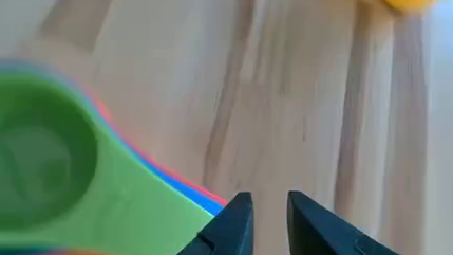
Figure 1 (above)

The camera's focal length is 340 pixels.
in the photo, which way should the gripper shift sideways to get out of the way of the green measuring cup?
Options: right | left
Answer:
right
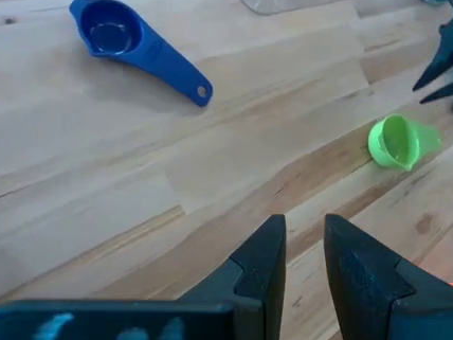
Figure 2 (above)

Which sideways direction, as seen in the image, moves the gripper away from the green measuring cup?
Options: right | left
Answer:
left
